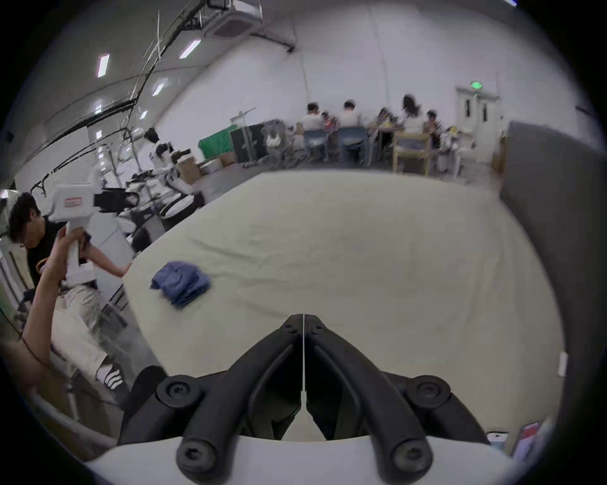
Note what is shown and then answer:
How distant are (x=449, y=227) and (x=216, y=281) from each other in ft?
2.831

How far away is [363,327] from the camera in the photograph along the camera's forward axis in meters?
0.348

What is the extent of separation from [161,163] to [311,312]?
8.662 feet

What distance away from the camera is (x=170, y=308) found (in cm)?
45.6

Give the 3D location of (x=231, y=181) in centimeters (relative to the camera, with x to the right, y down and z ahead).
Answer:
(-180.5, -154.5, 414.9)

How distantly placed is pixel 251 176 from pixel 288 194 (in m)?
3.540

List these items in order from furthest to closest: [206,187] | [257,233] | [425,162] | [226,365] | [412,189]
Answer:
[206,187]
[425,162]
[412,189]
[257,233]
[226,365]

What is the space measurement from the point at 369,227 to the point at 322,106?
242.98 inches

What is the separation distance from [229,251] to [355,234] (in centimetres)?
47.8

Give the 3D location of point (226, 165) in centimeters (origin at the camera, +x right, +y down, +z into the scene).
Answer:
(-345.5, -344.6, 711.5)

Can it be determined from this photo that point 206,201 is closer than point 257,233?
No

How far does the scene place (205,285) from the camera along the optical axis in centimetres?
51.4

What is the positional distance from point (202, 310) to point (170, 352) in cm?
15.9

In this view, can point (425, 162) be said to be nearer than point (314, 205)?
No

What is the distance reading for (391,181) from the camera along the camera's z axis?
0.978m

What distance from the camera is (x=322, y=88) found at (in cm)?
443.3

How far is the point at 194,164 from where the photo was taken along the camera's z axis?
231.74 inches

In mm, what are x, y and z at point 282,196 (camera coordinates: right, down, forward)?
(-126, -277, 1037)

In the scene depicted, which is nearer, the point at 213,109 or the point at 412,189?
the point at 412,189

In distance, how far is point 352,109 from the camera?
2.497 metres

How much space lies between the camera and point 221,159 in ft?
22.748

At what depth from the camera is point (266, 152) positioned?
5473 millimetres

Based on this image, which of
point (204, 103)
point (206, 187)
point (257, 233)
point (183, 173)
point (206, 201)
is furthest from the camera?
point (204, 103)
